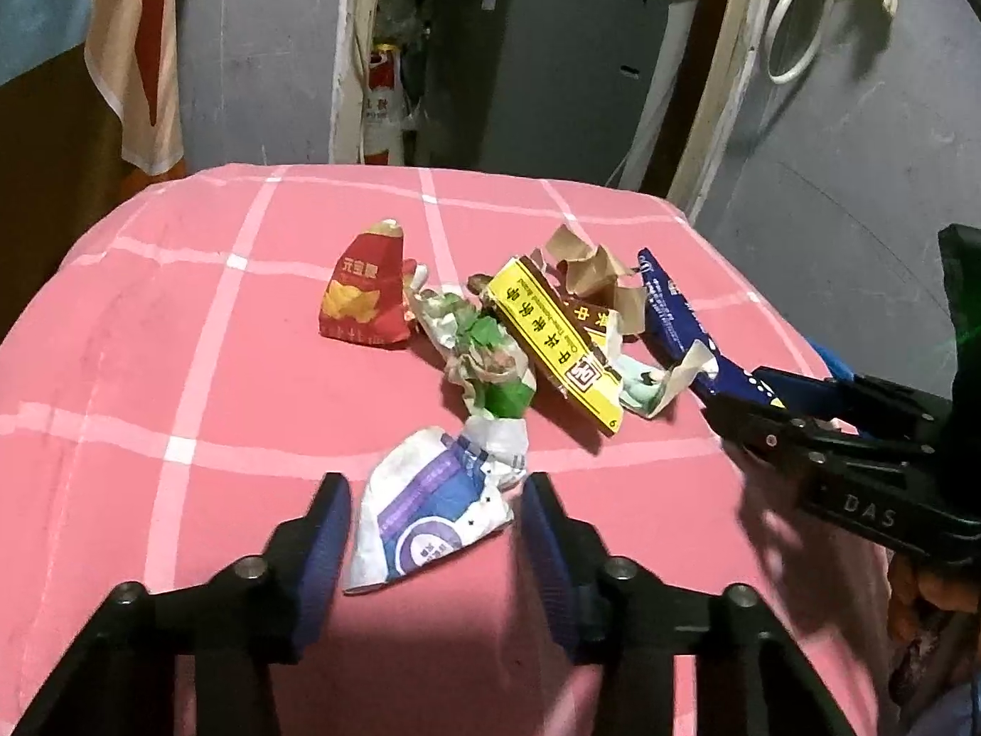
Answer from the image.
Q1. I need the width of the red snack bag located at x=366, y=299. (in centimetres) Digits only.
A1. 3.2

Q2. Which one is closer up, the green wrapper located at x=487, y=356 or the grey appliance located at x=544, y=57?
A2. green wrapper

Q3. How distant is the yellow wrapper located at x=561, y=349 from the crumpled white-and-purple wrapper located at x=437, y=520 (centimetres)? Digits only.
A3. 7.6

Q4. Looking at this photo, what's the depth of the red snack bag located at x=366, y=299 (centimetres)? Digits only.
A4. 16.2

Q5. For the pink checked cloth located at x=146, y=356 and the crumpled white-and-purple wrapper located at x=437, y=520, whose distance to the camera is larger?
A5. pink checked cloth

